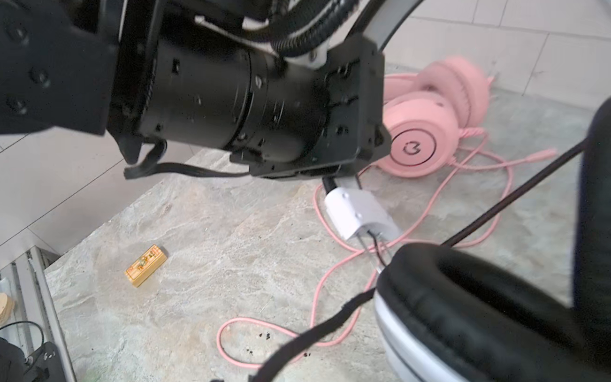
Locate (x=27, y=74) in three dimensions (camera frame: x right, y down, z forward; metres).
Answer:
(-0.096, -0.039, 0.094)

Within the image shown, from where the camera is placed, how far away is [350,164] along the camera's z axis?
0.664 ft

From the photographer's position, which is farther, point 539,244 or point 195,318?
point 539,244

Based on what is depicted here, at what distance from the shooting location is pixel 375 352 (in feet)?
1.108

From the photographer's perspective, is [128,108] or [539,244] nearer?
[128,108]

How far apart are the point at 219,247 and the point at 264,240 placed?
0.218ft

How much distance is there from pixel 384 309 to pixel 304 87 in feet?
0.382

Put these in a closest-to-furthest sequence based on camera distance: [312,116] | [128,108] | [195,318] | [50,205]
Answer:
[128,108] → [312,116] → [195,318] → [50,205]

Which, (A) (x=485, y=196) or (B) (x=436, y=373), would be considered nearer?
(B) (x=436, y=373)

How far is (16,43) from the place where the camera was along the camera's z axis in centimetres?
9.0

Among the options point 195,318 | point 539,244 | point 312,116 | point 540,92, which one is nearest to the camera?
point 312,116

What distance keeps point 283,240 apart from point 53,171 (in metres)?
0.412

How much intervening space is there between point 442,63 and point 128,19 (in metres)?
0.440

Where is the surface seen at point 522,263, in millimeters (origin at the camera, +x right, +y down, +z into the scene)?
(220, 74, 390)

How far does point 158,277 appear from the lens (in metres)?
0.417

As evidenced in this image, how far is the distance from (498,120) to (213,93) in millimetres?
502

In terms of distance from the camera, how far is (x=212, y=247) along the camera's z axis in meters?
0.443

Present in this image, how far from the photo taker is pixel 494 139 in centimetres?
51.5

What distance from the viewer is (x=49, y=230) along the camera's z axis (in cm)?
49.5

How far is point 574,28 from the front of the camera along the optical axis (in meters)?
0.517

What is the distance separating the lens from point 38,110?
10.1 centimetres

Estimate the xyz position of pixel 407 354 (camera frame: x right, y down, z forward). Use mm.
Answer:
(41, 66, 144)

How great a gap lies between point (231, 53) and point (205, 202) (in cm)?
38.4
